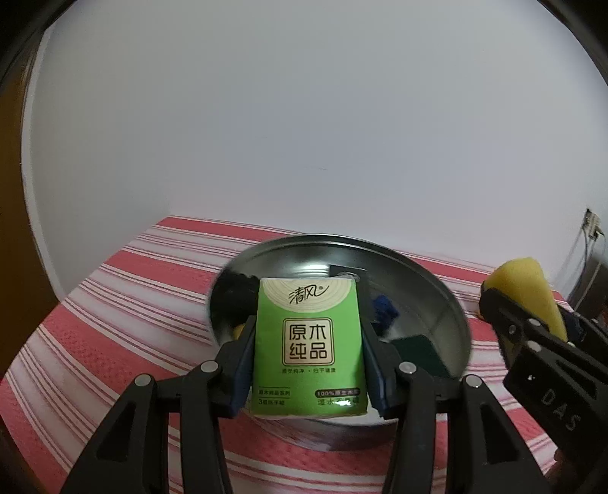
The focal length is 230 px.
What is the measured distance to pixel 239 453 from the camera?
121 mm

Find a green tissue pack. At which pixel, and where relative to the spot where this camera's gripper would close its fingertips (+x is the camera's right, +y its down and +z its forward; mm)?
(309, 346), offset (2, -2, -42)

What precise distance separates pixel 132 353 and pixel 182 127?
0.404 metres

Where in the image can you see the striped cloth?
[114,304]

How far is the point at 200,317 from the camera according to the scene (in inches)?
9.33

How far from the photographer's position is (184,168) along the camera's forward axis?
40.2 centimetres

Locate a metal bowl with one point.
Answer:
(437, 304)

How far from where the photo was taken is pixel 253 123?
13.85 inches

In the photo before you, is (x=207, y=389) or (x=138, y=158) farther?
(x=138, y=158)

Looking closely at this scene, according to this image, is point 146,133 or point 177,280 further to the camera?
point 146,133

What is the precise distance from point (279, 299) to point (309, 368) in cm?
3.3

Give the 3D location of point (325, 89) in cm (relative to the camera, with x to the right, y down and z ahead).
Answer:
(3.5, -28.3, 31.0)

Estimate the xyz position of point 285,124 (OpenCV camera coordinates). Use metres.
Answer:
(-0.033, -0.232, 0.350)

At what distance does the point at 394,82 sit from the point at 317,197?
257mm

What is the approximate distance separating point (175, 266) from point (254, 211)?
0.190 m

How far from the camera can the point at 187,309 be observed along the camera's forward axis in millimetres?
244

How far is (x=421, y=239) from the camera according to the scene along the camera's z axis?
1.417ft

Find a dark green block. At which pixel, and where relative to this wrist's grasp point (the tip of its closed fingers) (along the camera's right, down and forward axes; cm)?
(418, 353), offset (9.9, 4.5, 4.5)

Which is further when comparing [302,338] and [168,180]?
[168,180]

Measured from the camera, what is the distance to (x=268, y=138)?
365 mm

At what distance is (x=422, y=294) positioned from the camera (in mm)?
249
